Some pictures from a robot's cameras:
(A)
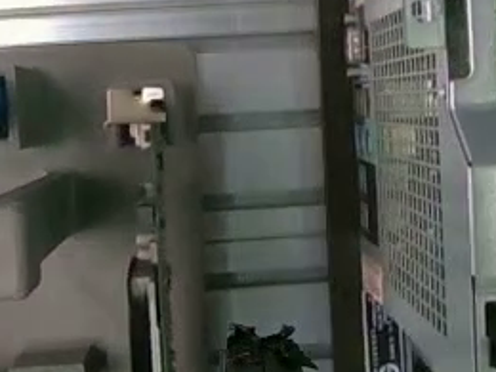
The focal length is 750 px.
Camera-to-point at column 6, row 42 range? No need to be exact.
37 cm

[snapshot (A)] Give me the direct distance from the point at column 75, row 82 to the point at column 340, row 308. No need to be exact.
17 cm

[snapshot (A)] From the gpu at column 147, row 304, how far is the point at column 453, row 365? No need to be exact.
12 cm

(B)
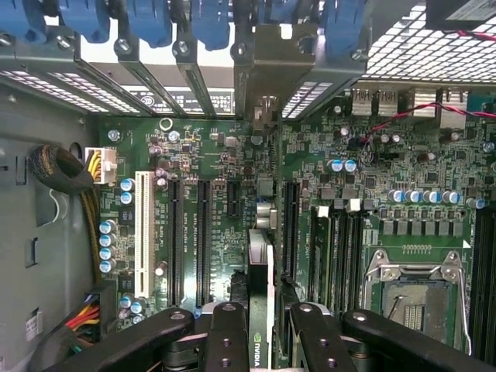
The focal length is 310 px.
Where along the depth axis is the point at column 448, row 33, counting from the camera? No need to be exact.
12 cm

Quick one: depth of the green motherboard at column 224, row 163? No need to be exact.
22 cm

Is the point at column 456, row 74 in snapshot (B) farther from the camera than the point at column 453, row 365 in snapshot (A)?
No

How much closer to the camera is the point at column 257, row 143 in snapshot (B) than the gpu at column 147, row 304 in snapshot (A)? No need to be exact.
9 cm

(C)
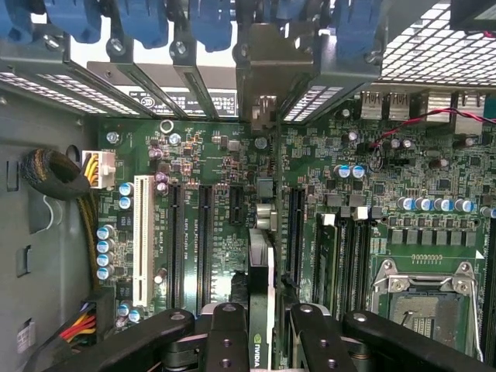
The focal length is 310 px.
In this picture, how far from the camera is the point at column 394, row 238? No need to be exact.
21 cm

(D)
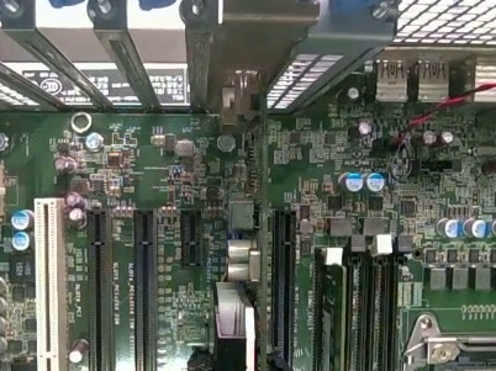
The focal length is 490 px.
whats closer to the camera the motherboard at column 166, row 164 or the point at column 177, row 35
The point at column 177, row 35

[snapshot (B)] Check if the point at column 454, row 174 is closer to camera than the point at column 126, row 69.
No

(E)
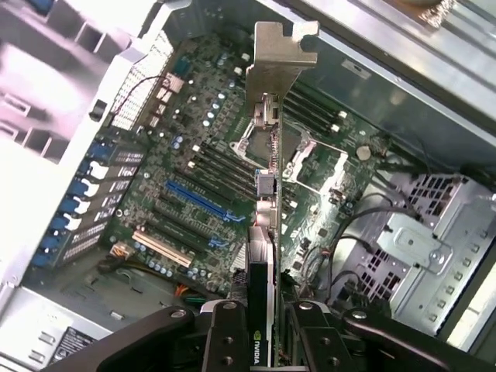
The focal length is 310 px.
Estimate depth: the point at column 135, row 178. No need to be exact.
42 cm

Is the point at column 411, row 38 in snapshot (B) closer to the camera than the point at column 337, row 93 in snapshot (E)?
Yes

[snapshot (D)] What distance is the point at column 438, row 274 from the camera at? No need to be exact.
22 cm

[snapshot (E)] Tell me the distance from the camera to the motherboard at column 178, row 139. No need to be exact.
40 cm

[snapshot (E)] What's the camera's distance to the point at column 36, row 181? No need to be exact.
43 cm

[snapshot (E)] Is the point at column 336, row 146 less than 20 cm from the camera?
No

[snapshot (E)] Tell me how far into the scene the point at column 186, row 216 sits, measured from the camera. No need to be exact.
42 cm

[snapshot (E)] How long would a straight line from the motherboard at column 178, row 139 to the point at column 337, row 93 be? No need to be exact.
21 cm

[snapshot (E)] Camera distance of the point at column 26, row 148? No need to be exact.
38 cm

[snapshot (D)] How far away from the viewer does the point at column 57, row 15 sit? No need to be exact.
11 cm

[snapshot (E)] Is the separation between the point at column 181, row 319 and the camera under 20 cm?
Yes

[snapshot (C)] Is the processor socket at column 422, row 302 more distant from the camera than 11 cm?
Yes

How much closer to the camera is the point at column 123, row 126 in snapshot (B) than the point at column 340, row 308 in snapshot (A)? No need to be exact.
16 cm

